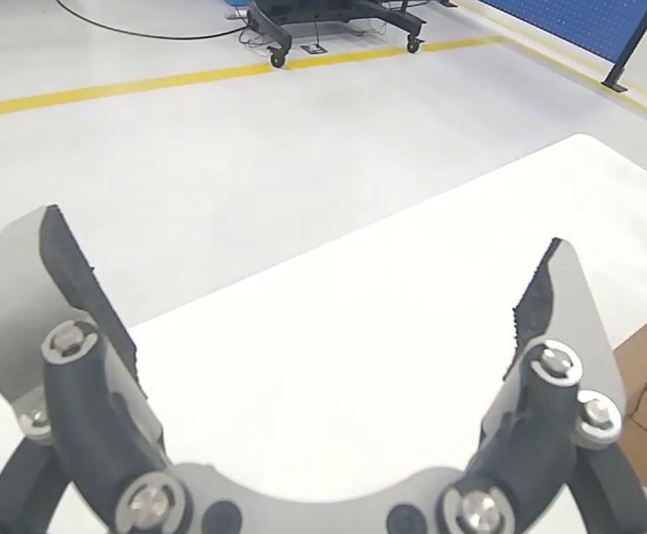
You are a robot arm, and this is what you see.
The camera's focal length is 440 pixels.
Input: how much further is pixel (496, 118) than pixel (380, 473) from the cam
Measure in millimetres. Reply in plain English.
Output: It's 1805 mm farther away.
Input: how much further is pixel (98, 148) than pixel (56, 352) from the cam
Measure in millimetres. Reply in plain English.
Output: It's 1316 mm farther away.
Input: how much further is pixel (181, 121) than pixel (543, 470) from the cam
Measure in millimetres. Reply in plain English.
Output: It's 1522 mm farther away.
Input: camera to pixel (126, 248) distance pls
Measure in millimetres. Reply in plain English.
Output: Depth: 1141 mm.
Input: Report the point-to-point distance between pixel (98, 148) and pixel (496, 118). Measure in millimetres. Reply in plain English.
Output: 1813 mm or so.
